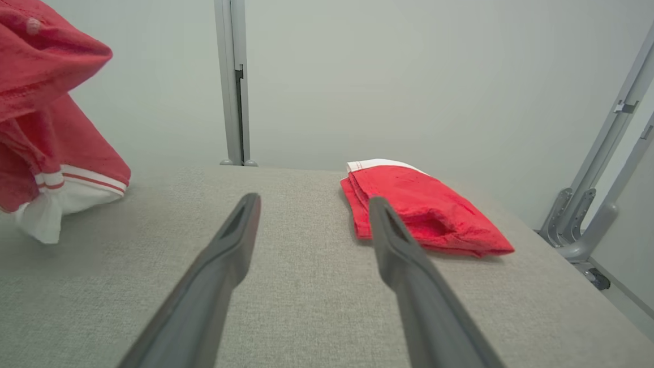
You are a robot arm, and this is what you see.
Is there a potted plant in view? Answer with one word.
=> No
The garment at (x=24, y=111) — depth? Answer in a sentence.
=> It's about 16.4 centimeters away.
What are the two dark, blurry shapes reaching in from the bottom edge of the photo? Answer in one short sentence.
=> They are the fingers of the gripper.
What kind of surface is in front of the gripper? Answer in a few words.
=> A plain greyish tabletop
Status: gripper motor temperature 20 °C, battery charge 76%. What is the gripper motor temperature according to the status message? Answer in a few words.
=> 20 °C
